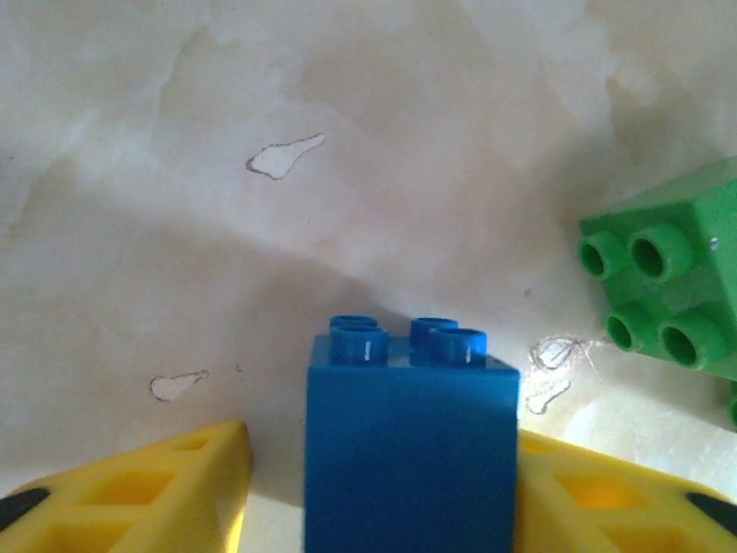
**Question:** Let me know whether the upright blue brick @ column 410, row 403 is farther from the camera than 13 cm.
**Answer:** No

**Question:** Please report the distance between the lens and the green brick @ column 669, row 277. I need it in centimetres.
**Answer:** Approximately 7.3 cm

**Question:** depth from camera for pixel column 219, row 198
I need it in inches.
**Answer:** Approximately 3.7 in

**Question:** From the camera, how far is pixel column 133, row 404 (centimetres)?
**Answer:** Approximately 9.3 cm

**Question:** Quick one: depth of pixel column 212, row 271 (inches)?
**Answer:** Approximately 3.7 in

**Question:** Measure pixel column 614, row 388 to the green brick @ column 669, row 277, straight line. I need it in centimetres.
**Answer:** Approximately 3.8 cm

